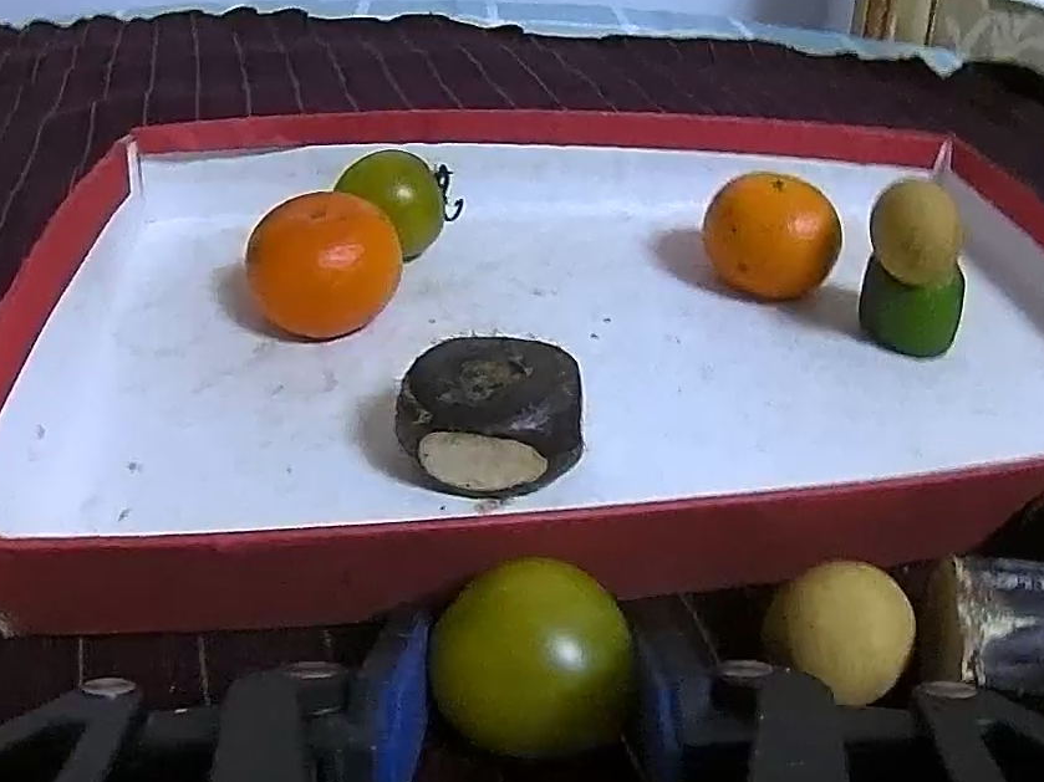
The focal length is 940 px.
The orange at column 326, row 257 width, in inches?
1.6
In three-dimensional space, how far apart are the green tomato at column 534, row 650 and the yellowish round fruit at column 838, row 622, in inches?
2.3
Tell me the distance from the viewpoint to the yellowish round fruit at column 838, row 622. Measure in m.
0.154
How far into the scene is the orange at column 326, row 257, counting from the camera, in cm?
23.7
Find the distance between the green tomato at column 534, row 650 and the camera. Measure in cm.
12.9
